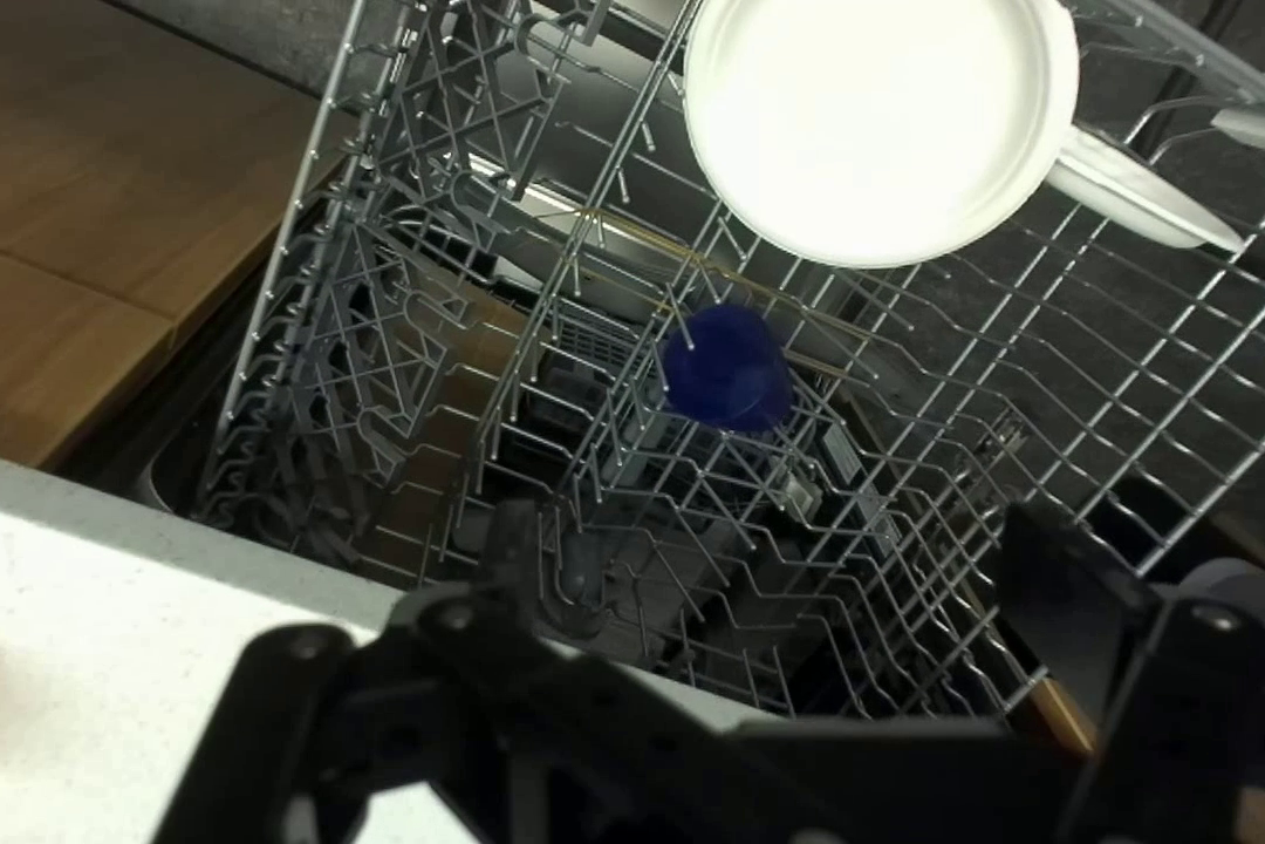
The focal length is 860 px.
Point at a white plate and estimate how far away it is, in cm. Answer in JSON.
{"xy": [879, 109], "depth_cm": 41.9}
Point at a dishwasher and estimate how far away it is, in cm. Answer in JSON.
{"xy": [989, 332], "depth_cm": 60.2}
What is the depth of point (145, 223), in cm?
56.9
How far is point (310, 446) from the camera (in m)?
0.500
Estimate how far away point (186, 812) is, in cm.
8.2
